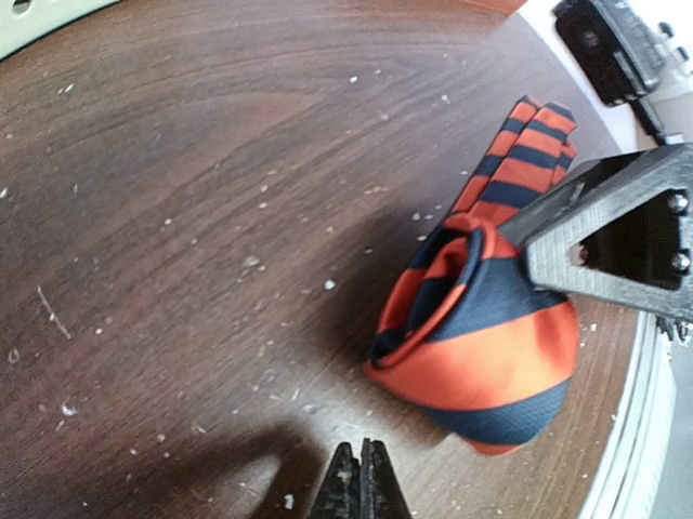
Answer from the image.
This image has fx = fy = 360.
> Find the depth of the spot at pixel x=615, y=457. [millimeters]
187 mm.
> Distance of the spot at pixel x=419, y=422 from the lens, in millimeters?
124 mm.
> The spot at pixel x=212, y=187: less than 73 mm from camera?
Nope.
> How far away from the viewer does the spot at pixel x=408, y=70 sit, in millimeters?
193 mm.
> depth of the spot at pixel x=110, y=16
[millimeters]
109 mm.
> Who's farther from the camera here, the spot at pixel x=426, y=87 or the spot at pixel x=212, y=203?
The spot at pixel x=426, y=87.
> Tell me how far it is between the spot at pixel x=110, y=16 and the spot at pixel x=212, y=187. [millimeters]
104 mm.
